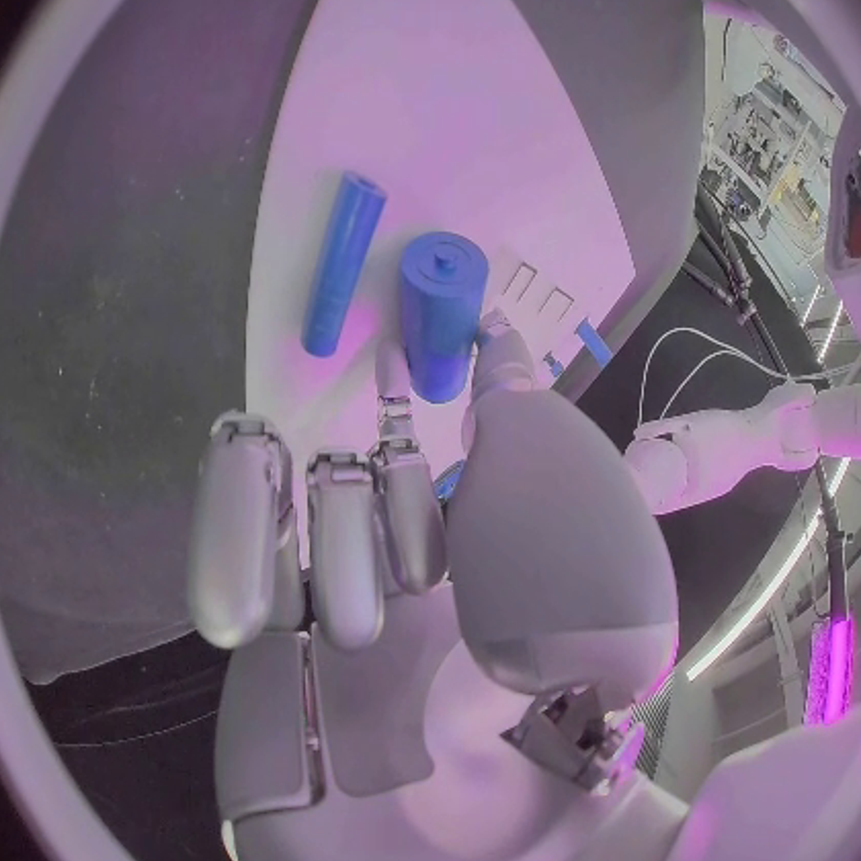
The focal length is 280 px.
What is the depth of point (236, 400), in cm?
9.8
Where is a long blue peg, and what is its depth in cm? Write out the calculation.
Pixel: (341, 263)
Edge pixels: (309, 352), (366, 181)
Apparent size = √((366 − 309)² + (352 − 181)²) = 180 px
Physical size ≈ 4.8 cm
Depth = focal length × physical size ÷ apparent size = 280 × 4.8 ÷ 180 = 7.5 cm
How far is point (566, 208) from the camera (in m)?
0.135
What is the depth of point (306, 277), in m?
0.081
